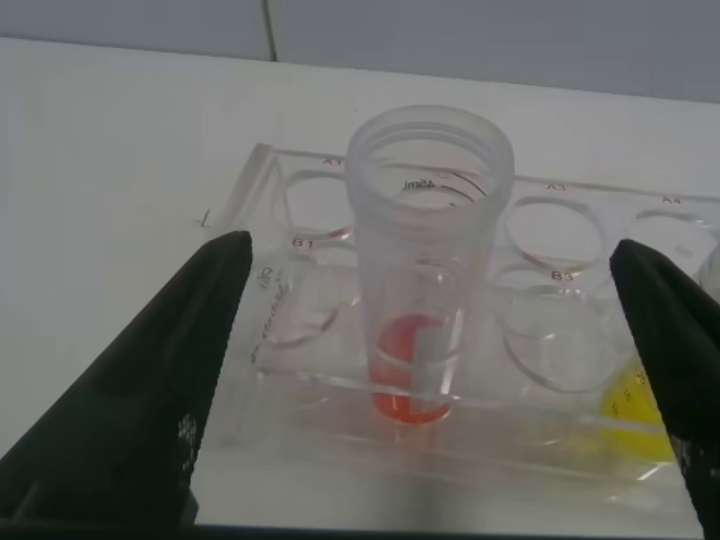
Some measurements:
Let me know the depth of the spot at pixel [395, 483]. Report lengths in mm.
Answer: Approx. 165 millimetres.
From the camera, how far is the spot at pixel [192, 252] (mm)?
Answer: Approx. 231 millimetres.
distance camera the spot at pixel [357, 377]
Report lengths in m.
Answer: Approx. 0.183 metres.
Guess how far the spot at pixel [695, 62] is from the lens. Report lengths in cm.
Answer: Approx. 27.6 centimetres.
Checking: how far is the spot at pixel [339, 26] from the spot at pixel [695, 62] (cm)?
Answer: Approx. 21.4 centimetres.
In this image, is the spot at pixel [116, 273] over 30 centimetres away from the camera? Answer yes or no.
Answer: No.
